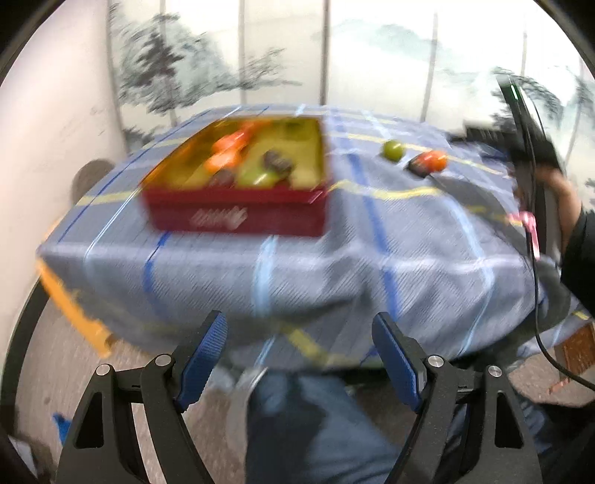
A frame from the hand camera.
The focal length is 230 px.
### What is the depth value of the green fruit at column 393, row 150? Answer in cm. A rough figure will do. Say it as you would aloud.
thirty-one centimetres

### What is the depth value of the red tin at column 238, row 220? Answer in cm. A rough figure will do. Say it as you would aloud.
eighteen centimetres

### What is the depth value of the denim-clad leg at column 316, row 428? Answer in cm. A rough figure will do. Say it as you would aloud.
nineteen centimetres

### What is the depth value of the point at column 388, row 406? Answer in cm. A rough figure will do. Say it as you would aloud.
fifty-seven centimetres

